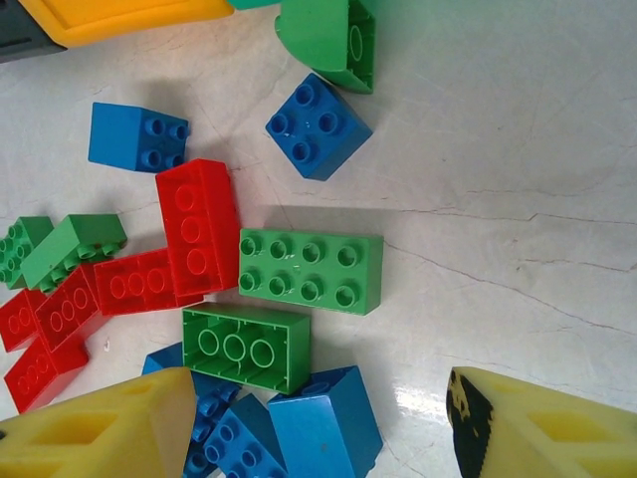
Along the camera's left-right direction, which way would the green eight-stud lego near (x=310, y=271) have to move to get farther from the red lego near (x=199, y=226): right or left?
right

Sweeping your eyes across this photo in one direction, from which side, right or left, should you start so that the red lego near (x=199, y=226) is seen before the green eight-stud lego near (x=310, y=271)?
left

